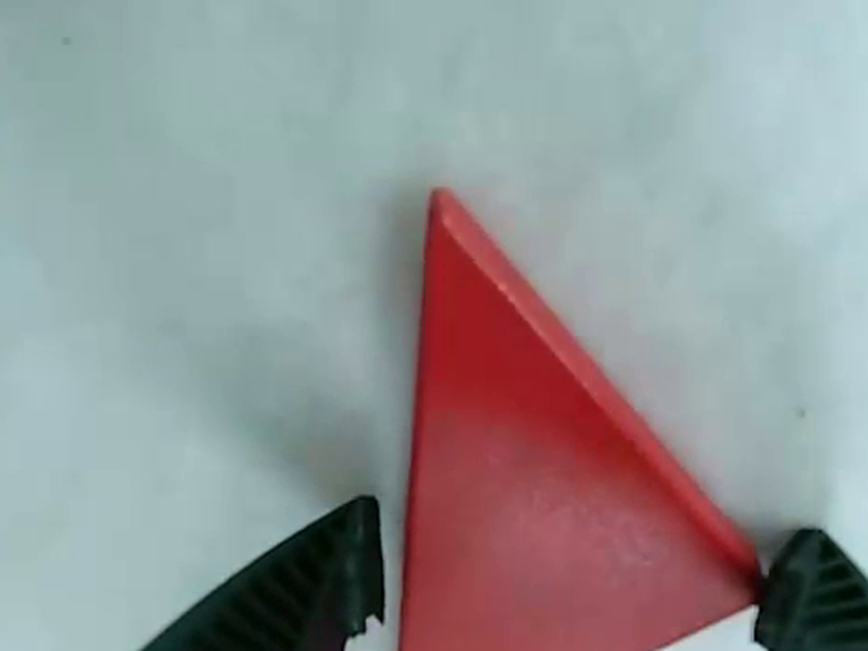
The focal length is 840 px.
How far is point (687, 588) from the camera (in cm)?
12.6
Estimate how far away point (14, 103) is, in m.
0.105
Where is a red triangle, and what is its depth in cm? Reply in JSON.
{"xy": [568, 553], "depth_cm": 12.4}
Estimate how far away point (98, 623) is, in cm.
14.9
